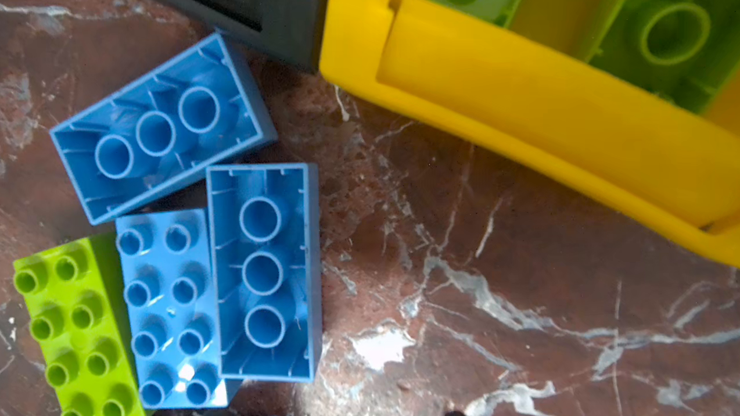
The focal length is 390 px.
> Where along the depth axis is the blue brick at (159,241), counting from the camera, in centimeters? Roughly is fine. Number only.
13
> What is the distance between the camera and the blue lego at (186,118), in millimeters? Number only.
122
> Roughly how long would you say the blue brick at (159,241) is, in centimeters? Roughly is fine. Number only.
6
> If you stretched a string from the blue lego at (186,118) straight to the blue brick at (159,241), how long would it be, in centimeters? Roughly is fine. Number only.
4
